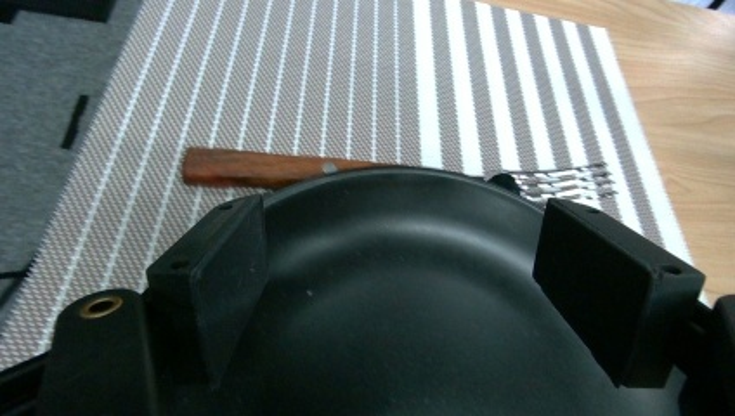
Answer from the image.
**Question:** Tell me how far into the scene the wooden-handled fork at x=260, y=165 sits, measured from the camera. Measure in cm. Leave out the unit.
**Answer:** 16.1

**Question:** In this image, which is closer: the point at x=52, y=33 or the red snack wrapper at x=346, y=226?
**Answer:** not found

